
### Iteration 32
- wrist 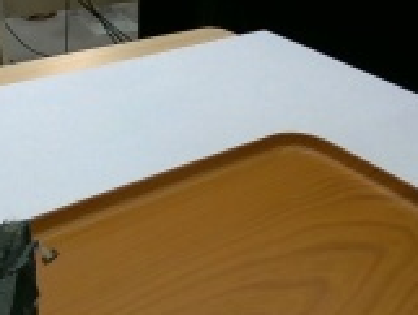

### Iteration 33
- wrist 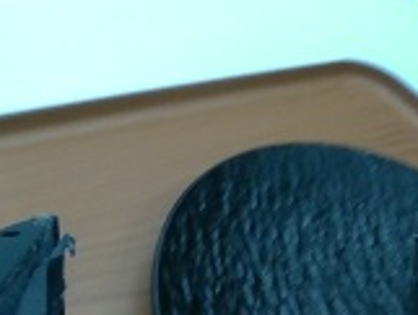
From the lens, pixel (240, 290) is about 0.234 m away.
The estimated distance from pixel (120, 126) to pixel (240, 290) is 0.126 m.
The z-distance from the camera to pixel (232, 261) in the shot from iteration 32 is 0.344 m.
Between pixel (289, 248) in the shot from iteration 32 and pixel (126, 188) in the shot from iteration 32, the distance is 0.118 m.
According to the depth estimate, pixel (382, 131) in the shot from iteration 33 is 0.381 m from the camera.
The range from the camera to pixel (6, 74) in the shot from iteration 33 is 0.328 m.
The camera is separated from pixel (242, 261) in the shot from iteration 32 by 0.345 m.
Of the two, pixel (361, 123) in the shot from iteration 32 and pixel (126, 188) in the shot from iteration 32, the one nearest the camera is pixel (126, 188) in the shot from iteration 32.
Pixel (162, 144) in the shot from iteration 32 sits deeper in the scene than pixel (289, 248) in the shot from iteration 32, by 0.111 m.
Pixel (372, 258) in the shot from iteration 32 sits 0.358 m from the camera.
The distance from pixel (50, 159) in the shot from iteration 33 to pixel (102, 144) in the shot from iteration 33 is 0.031 m.
